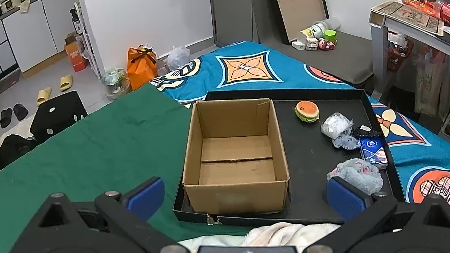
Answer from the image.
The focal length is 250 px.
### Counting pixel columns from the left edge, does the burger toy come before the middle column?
no

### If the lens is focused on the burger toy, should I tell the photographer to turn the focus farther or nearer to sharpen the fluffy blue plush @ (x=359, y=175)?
nearer

